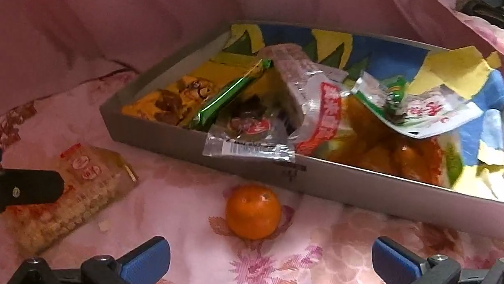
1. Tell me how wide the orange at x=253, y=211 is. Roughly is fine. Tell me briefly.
Something like 4 cm.
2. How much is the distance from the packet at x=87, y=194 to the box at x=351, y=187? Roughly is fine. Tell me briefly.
Around 18 cm.
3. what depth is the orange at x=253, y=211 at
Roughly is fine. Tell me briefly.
Somewhere near 18 cm.
